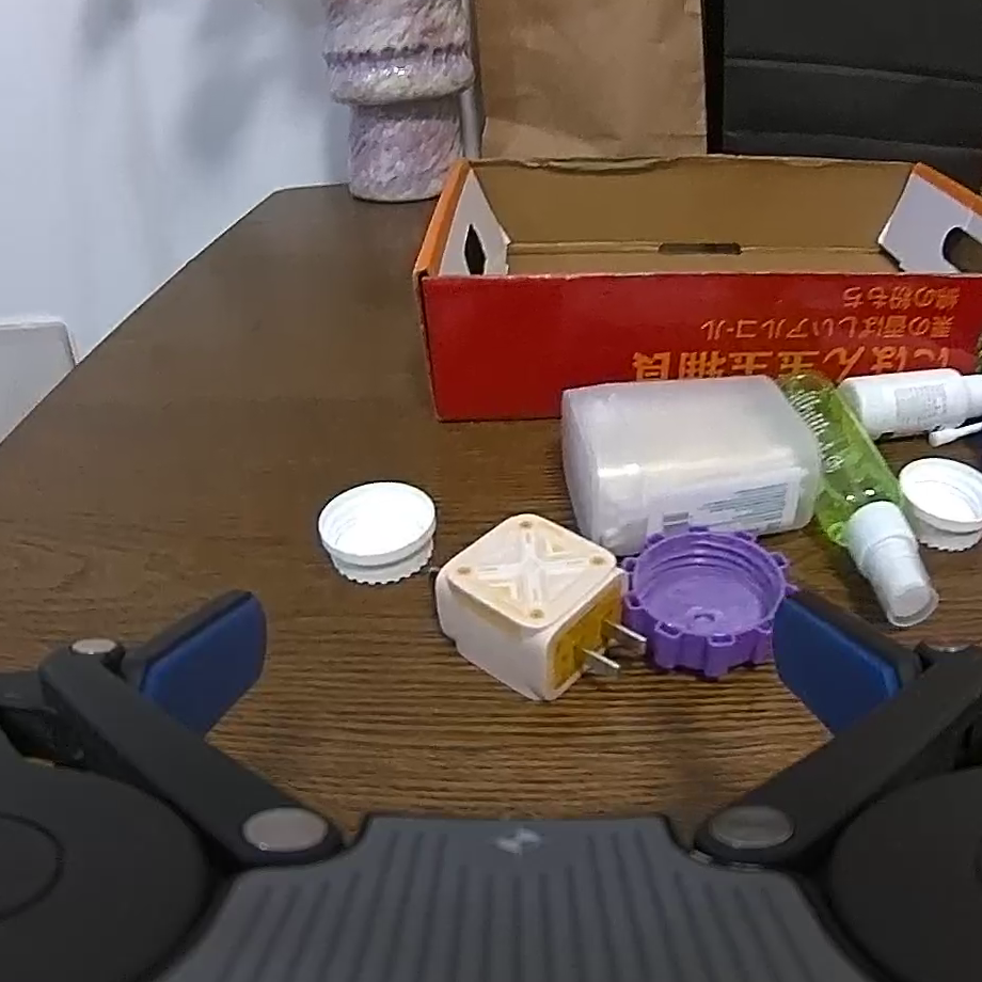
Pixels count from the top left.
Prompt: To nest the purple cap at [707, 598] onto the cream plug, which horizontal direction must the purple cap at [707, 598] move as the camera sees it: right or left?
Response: Left.

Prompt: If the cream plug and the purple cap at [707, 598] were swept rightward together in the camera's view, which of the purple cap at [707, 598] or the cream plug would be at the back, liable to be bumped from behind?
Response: The cream plug.

